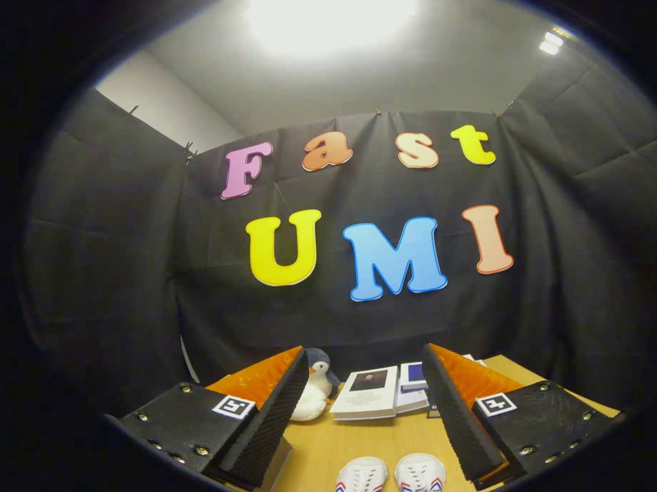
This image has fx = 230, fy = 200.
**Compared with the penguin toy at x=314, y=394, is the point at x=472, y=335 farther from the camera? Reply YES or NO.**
YES.

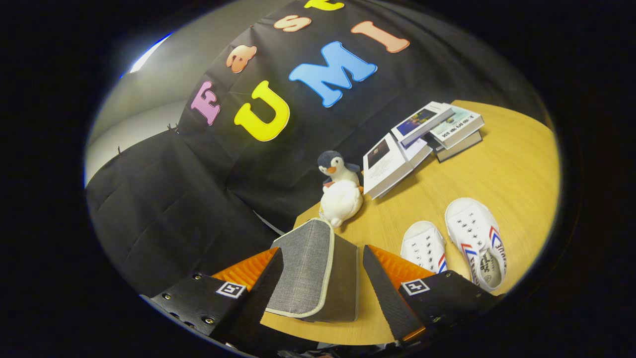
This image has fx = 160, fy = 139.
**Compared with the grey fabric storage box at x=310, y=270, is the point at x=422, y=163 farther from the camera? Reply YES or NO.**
YES.

